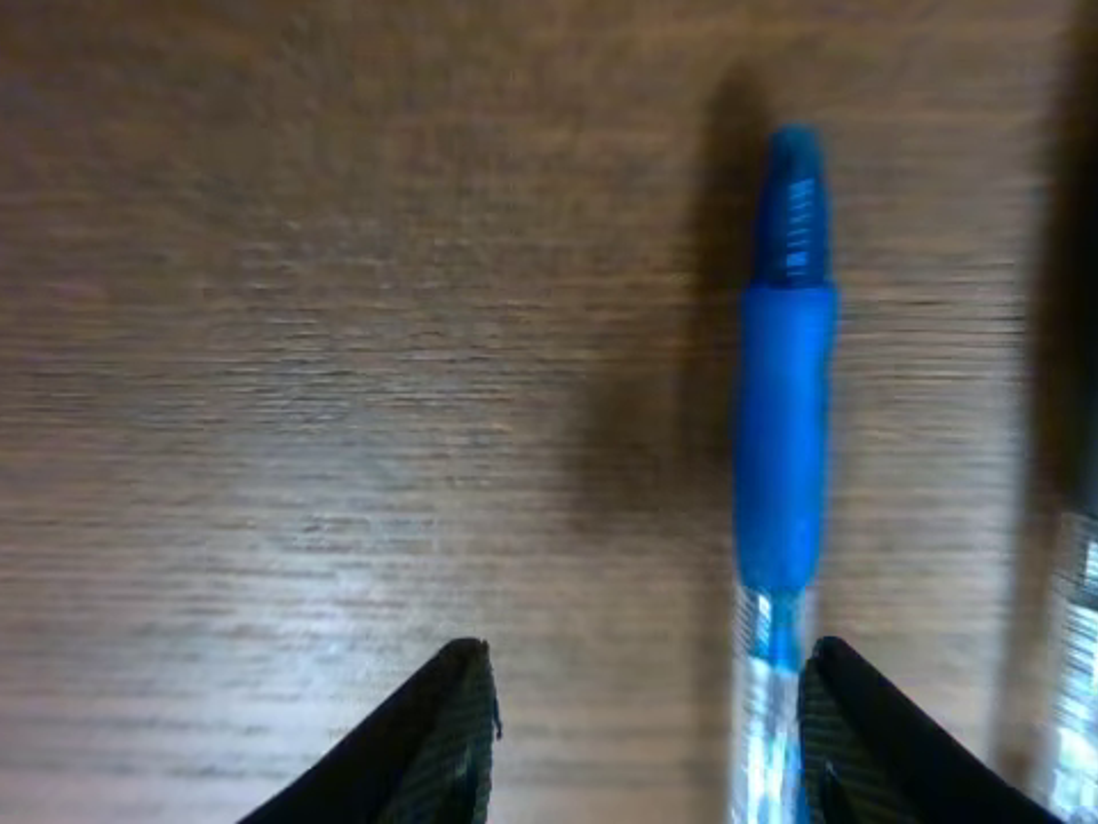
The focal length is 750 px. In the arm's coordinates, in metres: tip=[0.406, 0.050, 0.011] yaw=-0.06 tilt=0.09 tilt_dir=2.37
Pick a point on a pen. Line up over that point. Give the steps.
Pen: pixel (788, 300)
Spot straight below the gripper: (665, 589)
Gap right in the image: about 0.014 m
Gap up in the image: about 0.048 m
Image right, in the arm's axes = (cos(yaw), sin(yaw)) = (cos(-0.06), sin(-0.06)) = (0.998, -0.060)
Image up, in the arm's axes = (-sin(yaw), cos(yaw)) = (0.060, 0.998)
Move = gap right * image right + gap up * image up = 0.014 * (0.998, -0.060) + 0.048 * (0.060, 0.998) = (0.017, 0.047) m
New position = tip + move = (0.406, 0.050) + (0.017, 0.047) = (0.423, 0.097) m
Length of the move = sqrt(0.017^2 + 0.047^2) = 0.050 m
Already lined up (within 0.02 m)? 0.050 >= 0.02, so no
